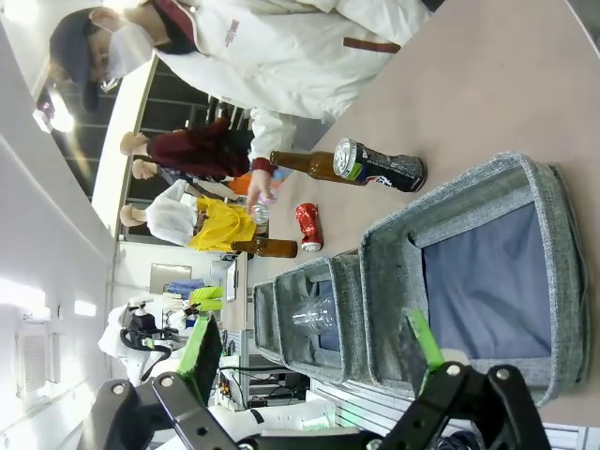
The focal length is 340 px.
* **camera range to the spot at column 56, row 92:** 3.74 metres
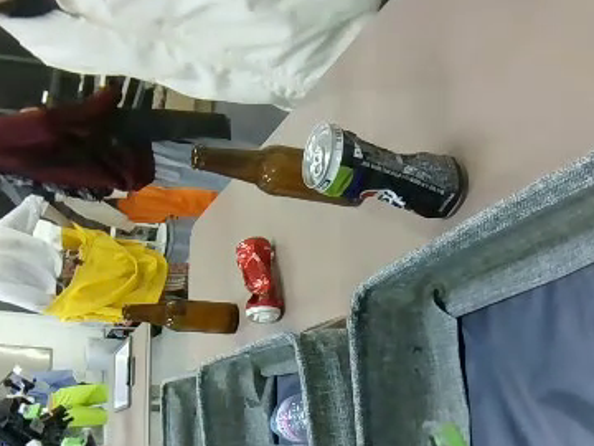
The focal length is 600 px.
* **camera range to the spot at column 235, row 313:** 0.99 metres
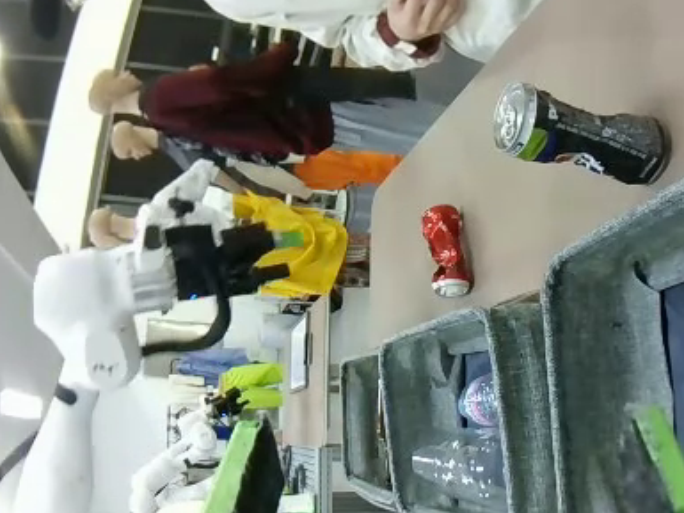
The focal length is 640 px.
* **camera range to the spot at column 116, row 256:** 0.75 metres
